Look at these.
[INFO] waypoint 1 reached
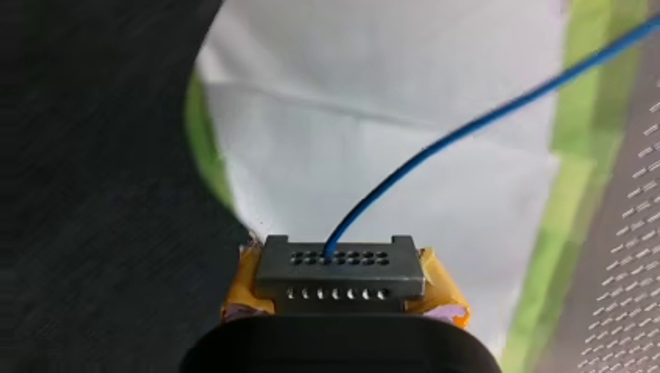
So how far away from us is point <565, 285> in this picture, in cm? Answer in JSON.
{"result_cm": 47.1}
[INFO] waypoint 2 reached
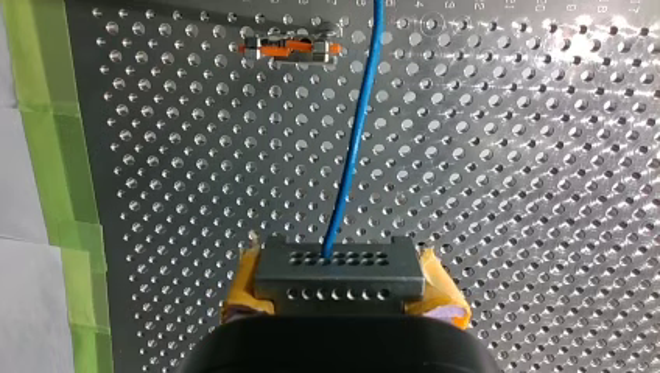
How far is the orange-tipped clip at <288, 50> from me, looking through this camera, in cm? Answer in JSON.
{"result_cm": 18.4}
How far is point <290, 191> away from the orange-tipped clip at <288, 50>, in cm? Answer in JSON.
{"result_cm": 20.0}
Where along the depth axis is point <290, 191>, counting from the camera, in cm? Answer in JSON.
{"result_cm": 37.6}
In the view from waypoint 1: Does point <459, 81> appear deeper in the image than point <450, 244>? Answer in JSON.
{"result": false}
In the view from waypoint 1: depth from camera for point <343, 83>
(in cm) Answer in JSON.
{"result_cm": 47.2}
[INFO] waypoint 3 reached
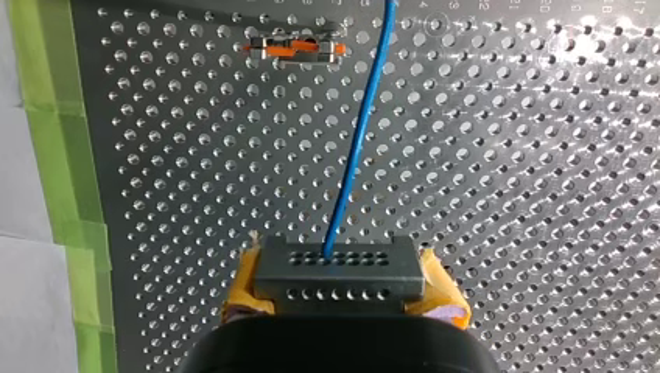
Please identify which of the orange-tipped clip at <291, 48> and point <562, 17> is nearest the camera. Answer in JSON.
{"result": "orange-tipped clip at <291, 48>"}
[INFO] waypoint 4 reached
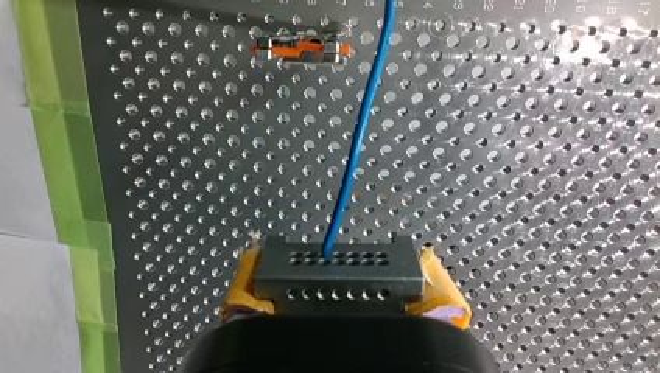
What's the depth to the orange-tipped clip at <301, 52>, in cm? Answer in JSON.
{"result_cm": 18.6}
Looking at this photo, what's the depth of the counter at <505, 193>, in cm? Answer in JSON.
{"result_cm": 36.5}
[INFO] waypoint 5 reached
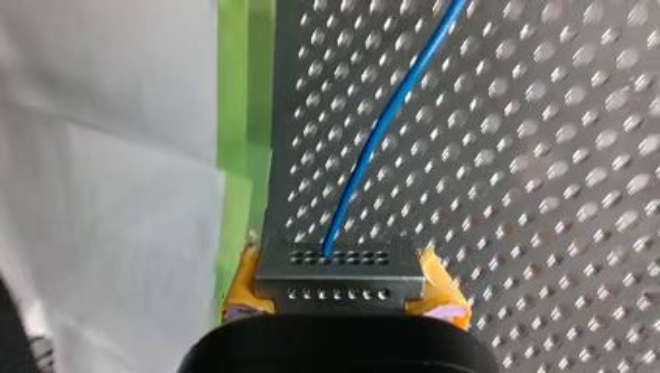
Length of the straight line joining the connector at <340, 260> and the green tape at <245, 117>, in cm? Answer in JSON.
{"result_cm": 25.1}
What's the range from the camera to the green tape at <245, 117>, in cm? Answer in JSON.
{"result_cm": 35.2}
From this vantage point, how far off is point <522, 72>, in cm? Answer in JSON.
{"result_cm": 26.0}
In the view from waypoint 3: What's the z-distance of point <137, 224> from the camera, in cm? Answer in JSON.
{"result_cm": 40.1}
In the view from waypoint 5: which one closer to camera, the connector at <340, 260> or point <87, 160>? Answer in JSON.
{"result": "connector at <340, 260>"}
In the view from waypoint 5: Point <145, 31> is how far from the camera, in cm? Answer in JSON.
{"result_cm": 38.2}
